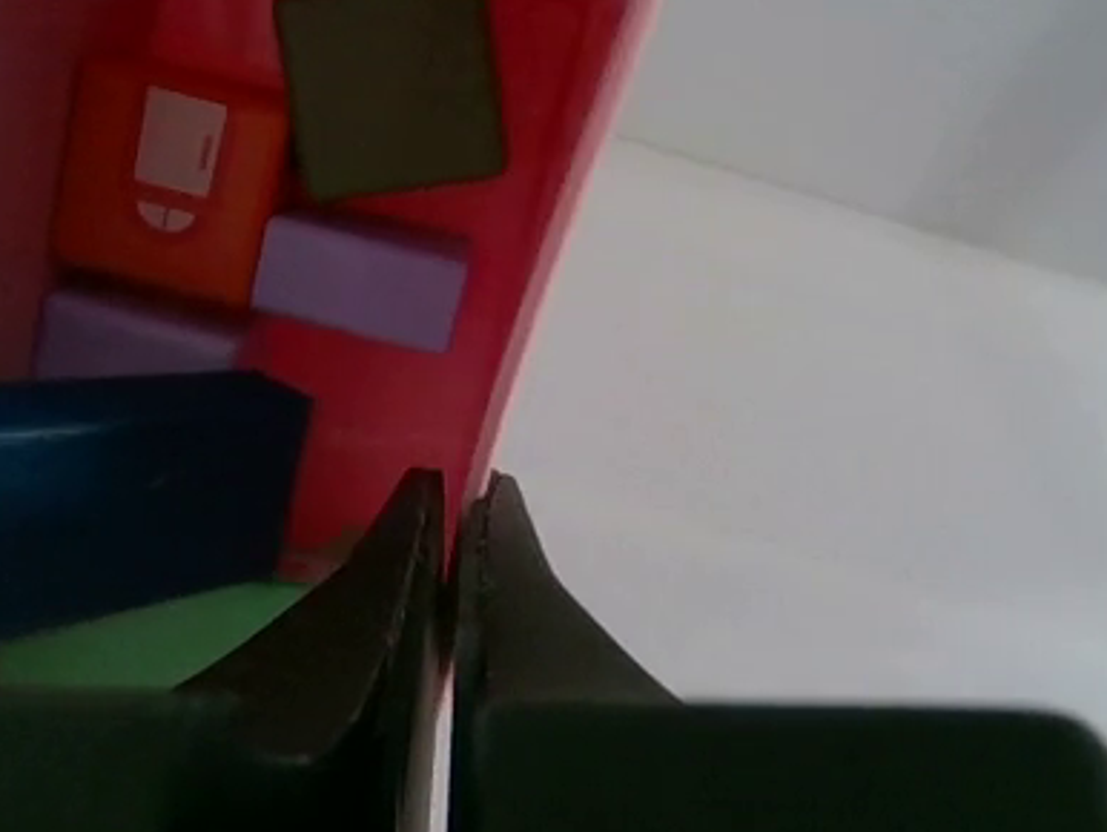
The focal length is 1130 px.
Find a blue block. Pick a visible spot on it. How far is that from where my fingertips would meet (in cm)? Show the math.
Where the fingertips would meet: pixel (455, 495), depth ≈ 14.9 cm
Blue block: pixel (21, 509), depth ≈ 12.5 cm
Ahead = object depth − fingertip depth = 12.5 − 14.9 = -2.4 cm
Right of the fingertips ≈ -4.7 cm
Down from the fingertips ≈ -0.1 cm
Straight-line distance = √(ahead² + right² + down²) = √((-2.4)² + (-4.7)² + (-0.1)²) = 5.3 cm
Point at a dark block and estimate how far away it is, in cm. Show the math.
Position in the image: (391, 58)
Opposite edges: (290, 99), (494, 69)
Span in pixels = √((494 − 290)² + (99 − 69)²) = 206 px
Physical span ≈ 2.5 cm
Depth = focal length × physical span / span in pixels = 1130 × 2.5 / 206 = 13.7 cm
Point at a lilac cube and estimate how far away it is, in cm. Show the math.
Position in the image: (382, 282)
Opposite edges: (263, 256), (459, 298)
Span in pixels = √((459 − 263)² + (298 − 256)²) = 200 px
Physical span ≈ 2.6 cm
Depth = focal length × physical span / span in pixels = 1130 × 2.6 / 200 = 14.7 cm
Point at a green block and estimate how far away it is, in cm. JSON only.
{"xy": [153, 646], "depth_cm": 14.9}
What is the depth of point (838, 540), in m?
0.598
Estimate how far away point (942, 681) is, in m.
0.573
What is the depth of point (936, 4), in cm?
56.0
